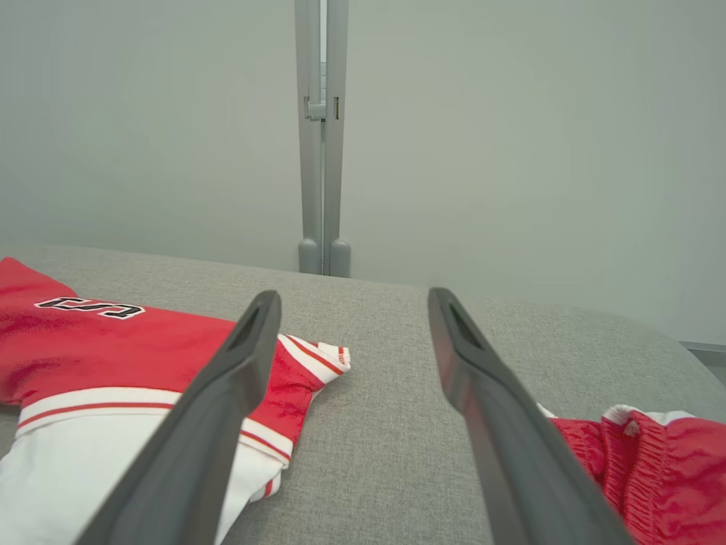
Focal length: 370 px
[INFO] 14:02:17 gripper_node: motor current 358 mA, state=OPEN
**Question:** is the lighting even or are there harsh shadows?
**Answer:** The lighting is soft and fairly even, with no harsh shadows.

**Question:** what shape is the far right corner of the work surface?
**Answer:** It's rounded, curving off rather than coming to a sharp point.

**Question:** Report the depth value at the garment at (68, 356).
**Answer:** 20.8 centimeters

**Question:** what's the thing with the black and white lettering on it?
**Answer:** It looks like a sports jersey or similar piece of clothing.

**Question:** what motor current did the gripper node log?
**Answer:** It logged a motor current of 358 mA.

